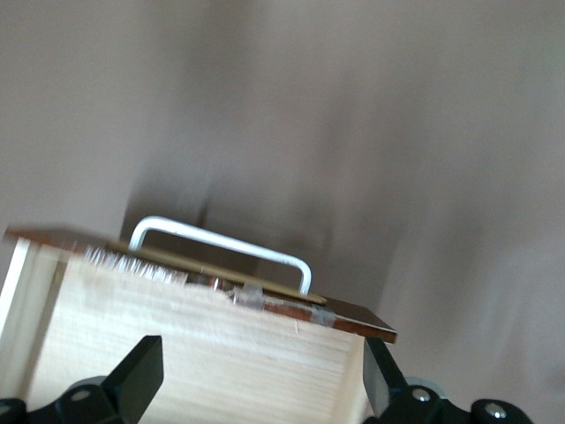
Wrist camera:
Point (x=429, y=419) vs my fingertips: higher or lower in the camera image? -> lower
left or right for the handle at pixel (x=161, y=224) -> left
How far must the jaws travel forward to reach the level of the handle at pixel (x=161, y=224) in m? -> 0.212 m
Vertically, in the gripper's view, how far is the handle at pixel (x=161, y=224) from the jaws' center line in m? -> up: 0.034 m
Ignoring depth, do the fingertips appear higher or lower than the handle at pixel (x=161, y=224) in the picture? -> lower
